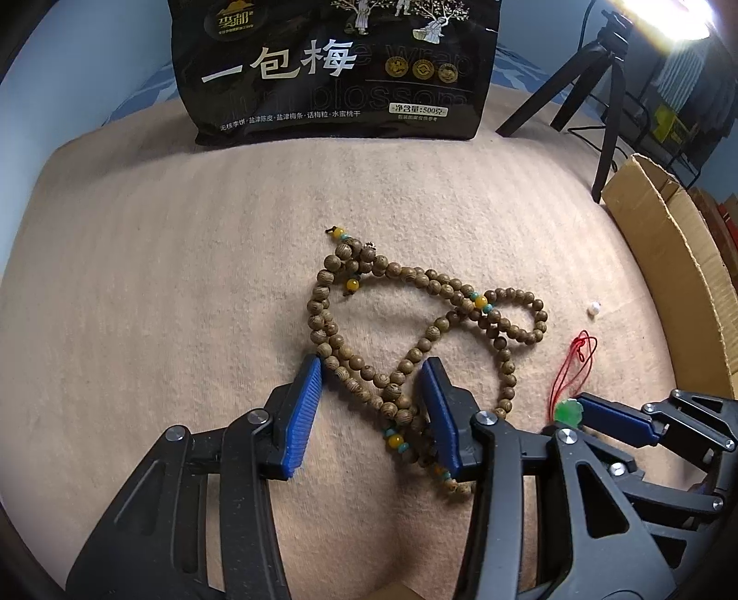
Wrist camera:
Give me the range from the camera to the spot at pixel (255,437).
It's about 6.7 centimetres away.
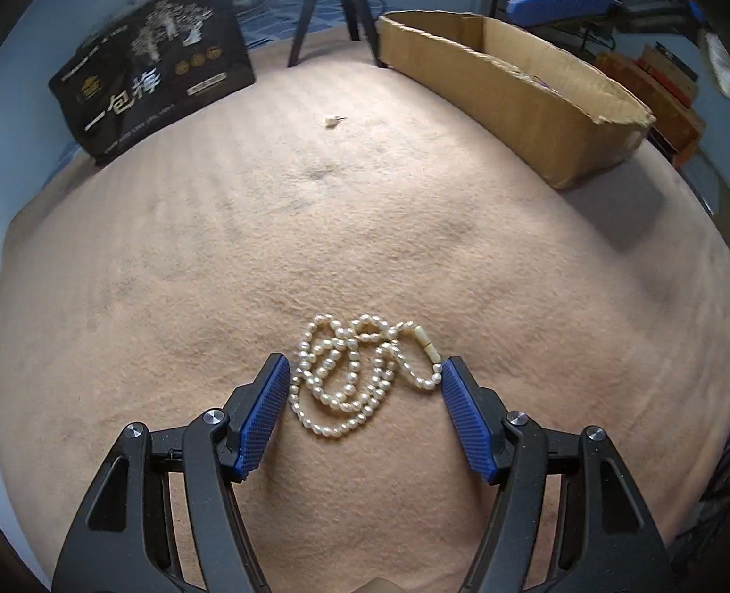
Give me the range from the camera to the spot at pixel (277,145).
It's about 18.9 centimetres away.
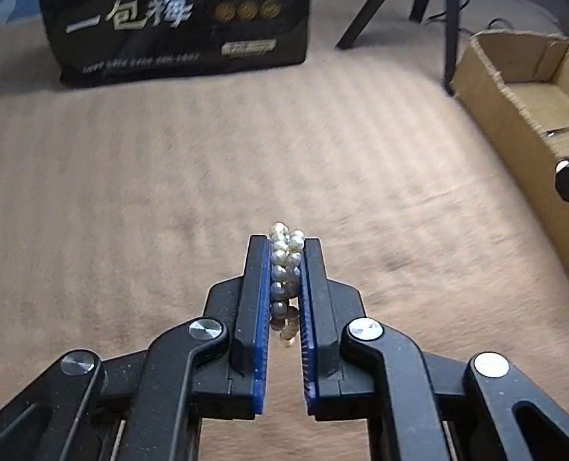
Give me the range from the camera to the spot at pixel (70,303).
It's about 22.8 centimetres away.
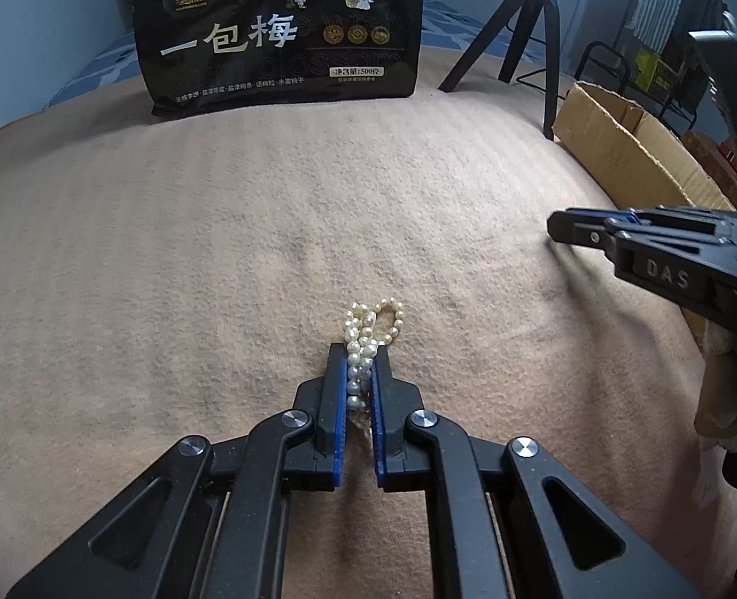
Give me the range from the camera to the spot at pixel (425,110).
It's about 24.6 centimetres away.
